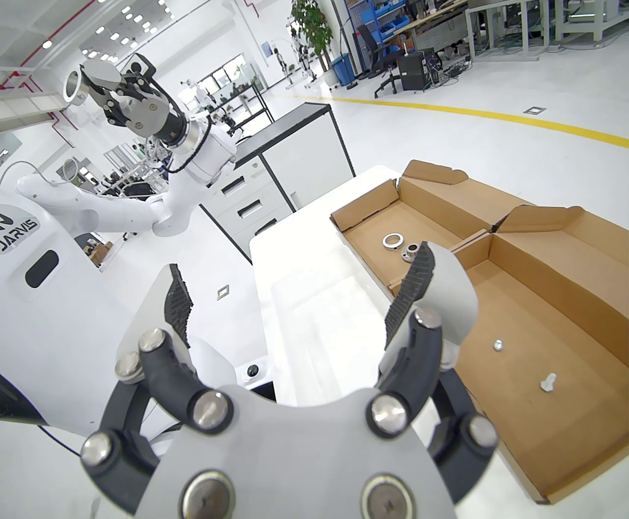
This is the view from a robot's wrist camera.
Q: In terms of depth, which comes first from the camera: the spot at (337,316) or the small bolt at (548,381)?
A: The small bolt at (548,381).
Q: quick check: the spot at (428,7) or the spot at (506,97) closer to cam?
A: The spot at (506,97).
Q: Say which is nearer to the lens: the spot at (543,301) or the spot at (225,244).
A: The spot at (543,301).
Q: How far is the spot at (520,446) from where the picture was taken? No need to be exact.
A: About 259 millimetres.
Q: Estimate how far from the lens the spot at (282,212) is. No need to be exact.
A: About 1175 millimetres.
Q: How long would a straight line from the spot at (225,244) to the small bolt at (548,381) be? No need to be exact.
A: About 2424 millimetres.
